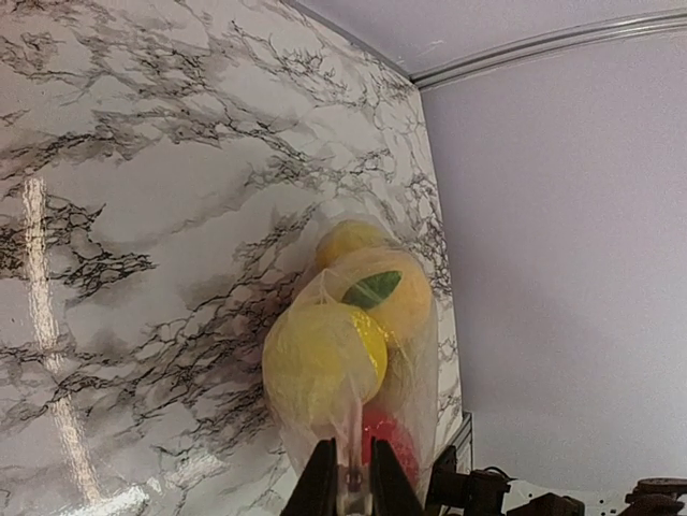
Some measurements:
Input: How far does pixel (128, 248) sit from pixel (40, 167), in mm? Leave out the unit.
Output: 87
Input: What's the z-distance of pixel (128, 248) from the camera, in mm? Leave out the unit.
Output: 222
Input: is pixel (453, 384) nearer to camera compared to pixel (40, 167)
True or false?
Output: false
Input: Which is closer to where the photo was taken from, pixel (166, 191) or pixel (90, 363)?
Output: pixel (90, 363)
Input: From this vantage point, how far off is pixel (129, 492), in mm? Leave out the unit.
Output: 189
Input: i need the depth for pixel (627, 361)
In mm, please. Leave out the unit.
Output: 518
